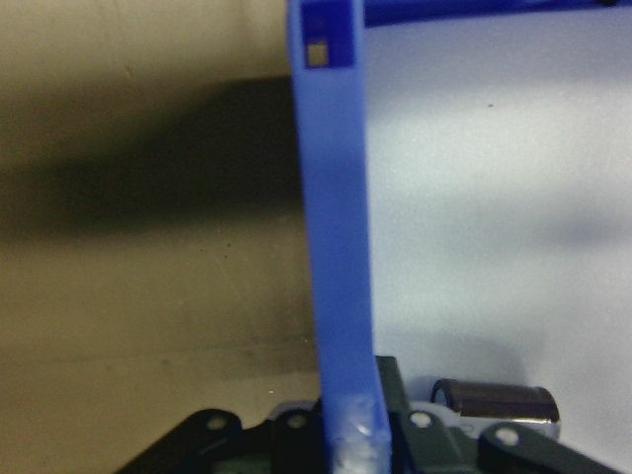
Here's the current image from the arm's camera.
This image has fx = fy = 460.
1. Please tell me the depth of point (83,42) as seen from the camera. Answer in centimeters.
25.0
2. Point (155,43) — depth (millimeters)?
252
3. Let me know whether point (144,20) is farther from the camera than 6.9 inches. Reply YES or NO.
YES
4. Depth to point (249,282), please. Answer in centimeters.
30.0
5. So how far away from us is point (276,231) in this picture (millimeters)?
289
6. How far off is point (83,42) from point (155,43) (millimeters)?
39
